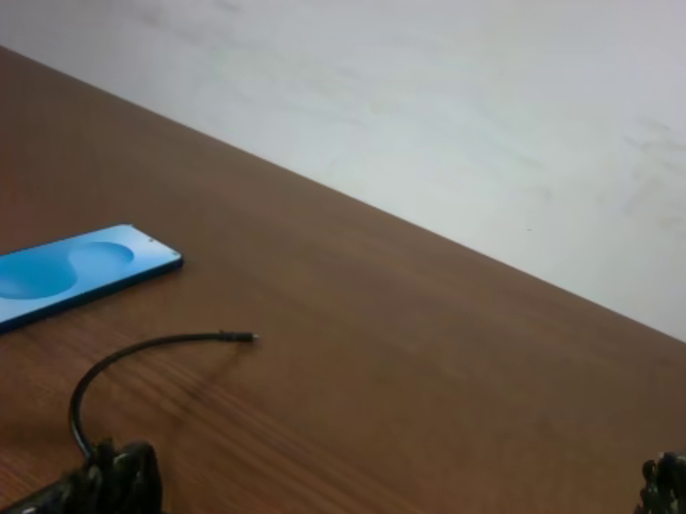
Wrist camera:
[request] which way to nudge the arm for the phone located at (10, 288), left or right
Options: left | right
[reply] left
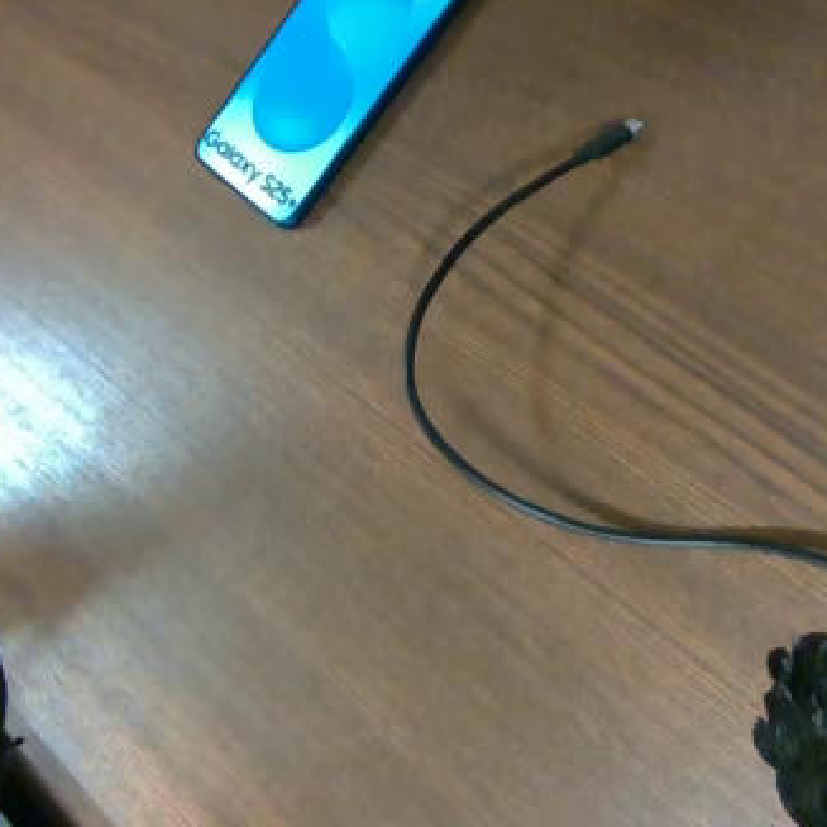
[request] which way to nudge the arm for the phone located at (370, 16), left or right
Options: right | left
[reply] left
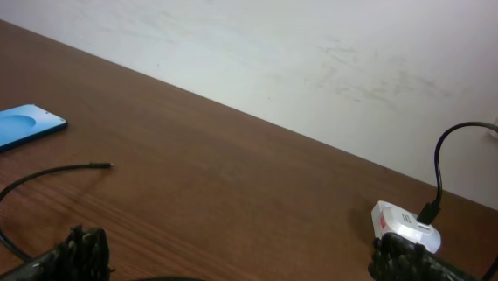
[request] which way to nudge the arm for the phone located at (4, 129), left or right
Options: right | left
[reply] left
